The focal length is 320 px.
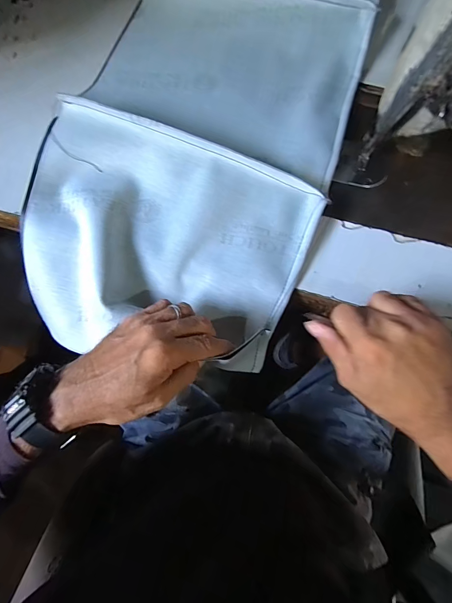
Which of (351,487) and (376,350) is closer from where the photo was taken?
(376,350)

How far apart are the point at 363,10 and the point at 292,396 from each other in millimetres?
593

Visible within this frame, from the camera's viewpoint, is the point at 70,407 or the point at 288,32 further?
the point at 288,32

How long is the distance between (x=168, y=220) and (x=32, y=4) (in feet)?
1.463

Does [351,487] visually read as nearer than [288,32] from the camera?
No

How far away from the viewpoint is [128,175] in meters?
0.378

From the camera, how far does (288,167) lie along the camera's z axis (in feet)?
1.288

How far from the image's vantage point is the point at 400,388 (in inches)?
11.03

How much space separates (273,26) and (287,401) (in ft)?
1.917

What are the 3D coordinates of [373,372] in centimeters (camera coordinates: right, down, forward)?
(11.9, 5.6, 28.1)

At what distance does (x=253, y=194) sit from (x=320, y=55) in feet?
0.787

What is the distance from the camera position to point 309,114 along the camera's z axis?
0.413m

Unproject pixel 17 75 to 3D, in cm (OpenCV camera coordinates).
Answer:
(-30.1, -32.6, 41.8)

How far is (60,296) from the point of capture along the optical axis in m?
0.366

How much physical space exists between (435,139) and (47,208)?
49.2cm

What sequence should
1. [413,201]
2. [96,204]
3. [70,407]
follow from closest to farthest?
[70,407]
[96,204]
[413,201]

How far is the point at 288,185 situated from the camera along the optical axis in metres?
0.375

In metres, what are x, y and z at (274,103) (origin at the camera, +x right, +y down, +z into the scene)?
(0.064, -0.265, 0.419)

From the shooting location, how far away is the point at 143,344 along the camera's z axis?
0.270 metres

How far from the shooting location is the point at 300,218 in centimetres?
37.3

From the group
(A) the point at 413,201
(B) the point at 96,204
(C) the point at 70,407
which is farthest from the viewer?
(A) the point at 413,201

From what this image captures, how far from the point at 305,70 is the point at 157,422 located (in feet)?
1.776

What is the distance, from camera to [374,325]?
0.957 ft
